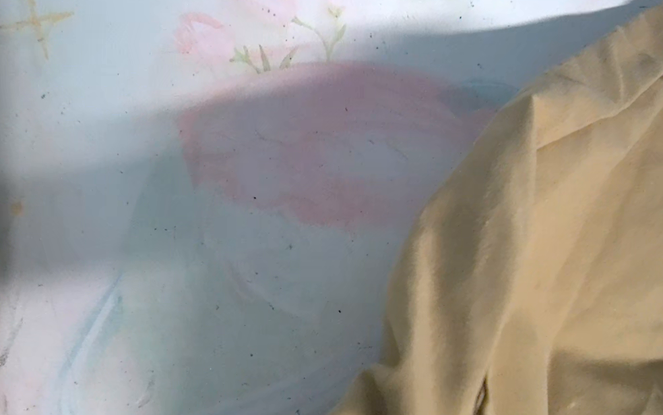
(1) Is the spot at pixel [37, 270] more distant from the camera than 0.3 m? Return a boolean.
Solution: false
(2) Is the spot at pixel [25, 21] more distant from the camera than 0.09 m? Return a boolean.
Solution: true
(3) Is the spot at pixel [171, 254] more distant from the camera than 0.1 m? Return a boolean.
Solution: true
(4) Is the spot at pixel [612, 44] more distant from the camera than 0.1 m? Return a boolean.
Solution: true
(5) Is the spot at pixel [217, 345] more distant from the camera than 0.26 m? Return a boolean.
Solution: false
(6) Is the spot at pixel [32, 45] more distant from the camera than 0.5 m? Return a boolean.
Solution: false
